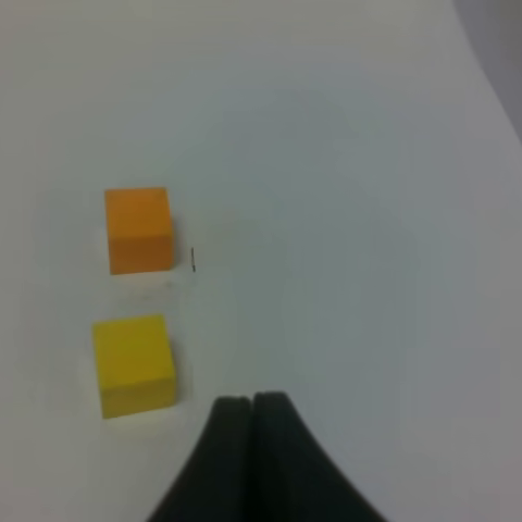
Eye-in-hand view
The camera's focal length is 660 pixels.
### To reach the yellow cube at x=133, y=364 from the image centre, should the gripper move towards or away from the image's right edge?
away from

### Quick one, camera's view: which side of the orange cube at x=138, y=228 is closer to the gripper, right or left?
right

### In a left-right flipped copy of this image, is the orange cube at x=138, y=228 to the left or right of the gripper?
right

